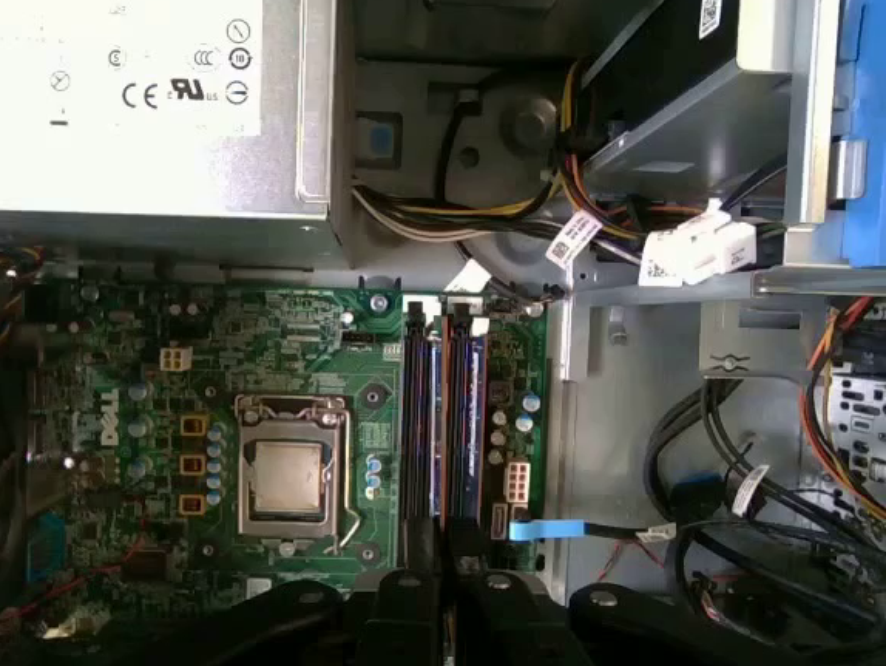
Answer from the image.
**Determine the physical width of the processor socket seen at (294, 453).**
About 4.9 cm, judging by the image.

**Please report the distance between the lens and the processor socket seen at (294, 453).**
Roughly 27.9 cm from the viewpoint.

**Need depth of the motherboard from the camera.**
The depth is 28.2 cm.

